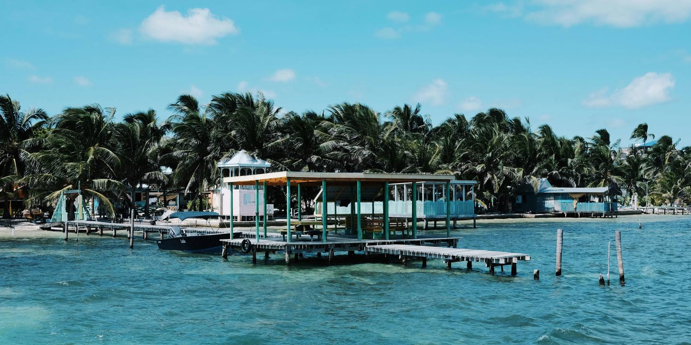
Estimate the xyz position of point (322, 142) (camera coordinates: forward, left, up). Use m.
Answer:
(55.12, 2.05, 2.67)

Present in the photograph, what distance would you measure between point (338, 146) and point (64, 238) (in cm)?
2337

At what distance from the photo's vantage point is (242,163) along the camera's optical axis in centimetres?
4325

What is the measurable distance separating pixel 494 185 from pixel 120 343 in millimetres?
55833

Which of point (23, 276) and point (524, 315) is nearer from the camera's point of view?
point (524, 315)

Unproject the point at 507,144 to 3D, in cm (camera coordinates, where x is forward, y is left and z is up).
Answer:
(7050, -1861, 320)

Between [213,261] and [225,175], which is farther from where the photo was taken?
[225,175]

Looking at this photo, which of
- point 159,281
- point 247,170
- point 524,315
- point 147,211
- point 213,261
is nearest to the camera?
point 524,315

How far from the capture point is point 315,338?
46.4 ft

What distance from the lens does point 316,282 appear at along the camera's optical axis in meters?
21.2

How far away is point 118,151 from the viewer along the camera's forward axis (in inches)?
2010

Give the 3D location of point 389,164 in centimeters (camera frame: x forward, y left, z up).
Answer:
(5178, -371, 68)

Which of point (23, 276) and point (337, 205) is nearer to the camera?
point (23, 276)

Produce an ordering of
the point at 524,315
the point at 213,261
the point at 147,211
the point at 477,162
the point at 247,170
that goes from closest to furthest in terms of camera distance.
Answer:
the point at 524,315, the point at 213,261, the point at 247,170, the point at 147,211, the point at 477,162

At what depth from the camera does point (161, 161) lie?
55438 mm

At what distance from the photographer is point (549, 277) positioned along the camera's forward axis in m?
22.2

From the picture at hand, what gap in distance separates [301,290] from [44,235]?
1147 inches

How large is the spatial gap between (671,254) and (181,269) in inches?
929

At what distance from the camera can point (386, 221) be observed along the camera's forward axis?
2617 cm

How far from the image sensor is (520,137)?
72.1 meters

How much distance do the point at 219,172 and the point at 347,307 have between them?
33.9 metres

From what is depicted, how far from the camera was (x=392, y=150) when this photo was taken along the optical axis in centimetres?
5188

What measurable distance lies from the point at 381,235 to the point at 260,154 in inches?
1044
